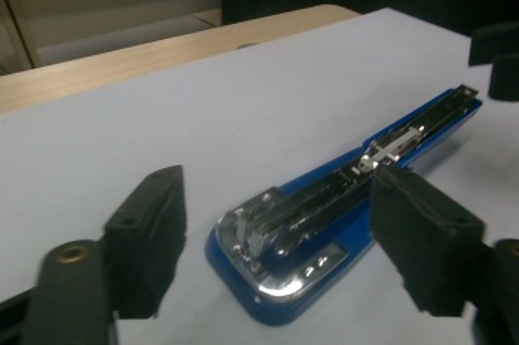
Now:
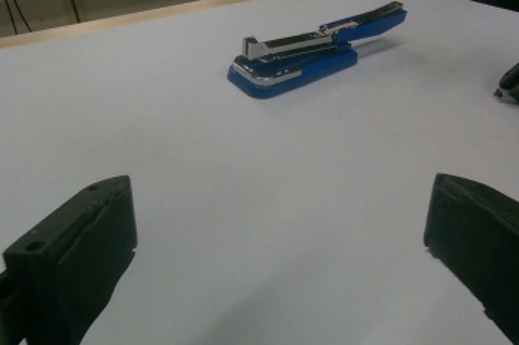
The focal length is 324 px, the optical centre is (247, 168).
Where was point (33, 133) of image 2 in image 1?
out of view
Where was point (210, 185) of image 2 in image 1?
out of view
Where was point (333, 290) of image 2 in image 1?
out of view
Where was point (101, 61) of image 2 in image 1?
out of view
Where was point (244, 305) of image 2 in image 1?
out of view
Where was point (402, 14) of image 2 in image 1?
[475, 108]
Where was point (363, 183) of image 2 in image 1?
out of view
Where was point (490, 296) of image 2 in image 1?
on the gripper
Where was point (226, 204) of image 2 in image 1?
out of view
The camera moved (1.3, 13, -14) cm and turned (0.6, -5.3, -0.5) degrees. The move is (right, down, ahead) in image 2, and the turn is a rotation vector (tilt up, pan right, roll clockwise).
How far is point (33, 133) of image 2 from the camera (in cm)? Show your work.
In image 1: out of view, so can't triangulate
Depth by eye ≈ 23.7 cm
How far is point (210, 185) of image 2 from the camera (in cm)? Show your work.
In image 1: out of view, so can't triangulate
Depth by eye ≈ 20.5 cm
